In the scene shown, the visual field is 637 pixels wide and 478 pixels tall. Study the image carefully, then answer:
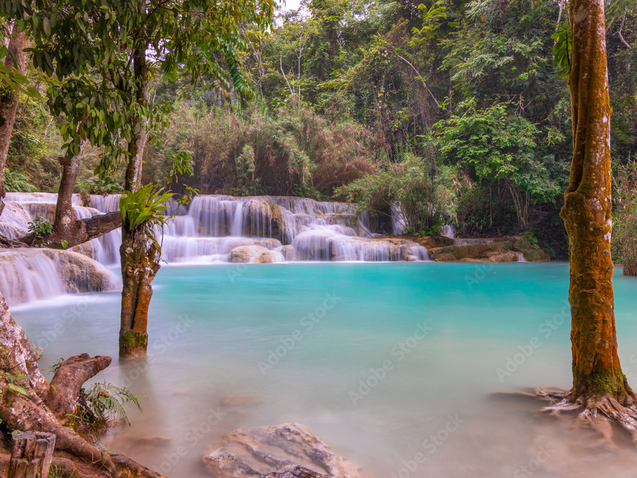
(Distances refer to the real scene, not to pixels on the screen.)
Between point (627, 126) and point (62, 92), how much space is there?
18.1m

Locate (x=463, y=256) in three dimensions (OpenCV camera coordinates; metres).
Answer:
(5.29, 0.65, 14.95)

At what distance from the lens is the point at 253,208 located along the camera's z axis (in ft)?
53.3

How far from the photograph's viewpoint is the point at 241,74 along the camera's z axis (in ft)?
13.6

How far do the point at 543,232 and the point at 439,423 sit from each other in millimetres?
17396

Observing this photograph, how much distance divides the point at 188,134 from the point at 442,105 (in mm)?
12088

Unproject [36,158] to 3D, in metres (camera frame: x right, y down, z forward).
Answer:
(-7.42, -2.12, 11.25)

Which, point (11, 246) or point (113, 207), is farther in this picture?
point (113, 207)

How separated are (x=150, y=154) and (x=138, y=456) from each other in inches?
736

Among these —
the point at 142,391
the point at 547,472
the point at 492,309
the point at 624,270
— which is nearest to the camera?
the point at 547,472

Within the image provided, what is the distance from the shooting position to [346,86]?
75.2 ft

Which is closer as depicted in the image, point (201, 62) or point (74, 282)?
point (201, 62)

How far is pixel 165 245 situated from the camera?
574 inches

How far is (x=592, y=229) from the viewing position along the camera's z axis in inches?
92.8

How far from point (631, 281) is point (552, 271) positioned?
2989mm

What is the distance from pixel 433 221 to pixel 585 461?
15361 millimetres

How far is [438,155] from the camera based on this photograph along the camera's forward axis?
18416 millimetres

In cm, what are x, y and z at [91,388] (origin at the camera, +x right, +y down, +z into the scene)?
(-157, 103, 293)

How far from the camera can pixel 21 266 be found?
639 centimetres

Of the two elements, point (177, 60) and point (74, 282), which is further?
point (74, 282)

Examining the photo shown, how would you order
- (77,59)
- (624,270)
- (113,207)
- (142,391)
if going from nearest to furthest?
(77,59)
(142,391)
(624,270)
(113,207)

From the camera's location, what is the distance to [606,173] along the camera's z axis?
2.36 meters

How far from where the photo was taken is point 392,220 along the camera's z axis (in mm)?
18527
